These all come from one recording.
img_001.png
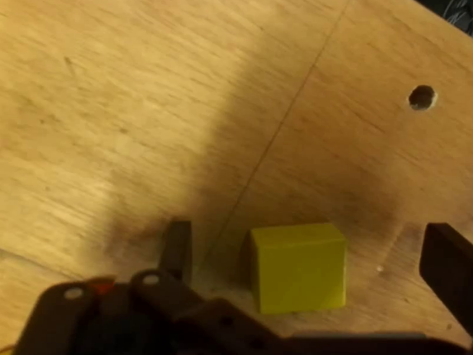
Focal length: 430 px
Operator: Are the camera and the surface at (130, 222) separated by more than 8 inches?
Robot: No
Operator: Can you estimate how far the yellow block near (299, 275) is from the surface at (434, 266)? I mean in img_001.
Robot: 1.9 inches
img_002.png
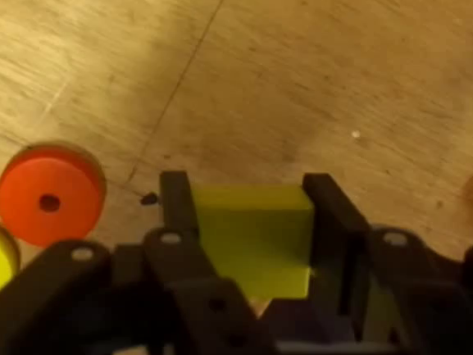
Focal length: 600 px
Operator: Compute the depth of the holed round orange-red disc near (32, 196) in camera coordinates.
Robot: 7.6 inches
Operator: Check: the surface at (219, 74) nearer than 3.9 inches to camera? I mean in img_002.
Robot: No
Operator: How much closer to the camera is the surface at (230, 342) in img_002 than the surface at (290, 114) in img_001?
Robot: 2.0 inches
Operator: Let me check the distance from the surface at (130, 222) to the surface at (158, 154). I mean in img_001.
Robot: 1.0 inches
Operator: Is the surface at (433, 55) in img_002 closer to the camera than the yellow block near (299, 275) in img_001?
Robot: No
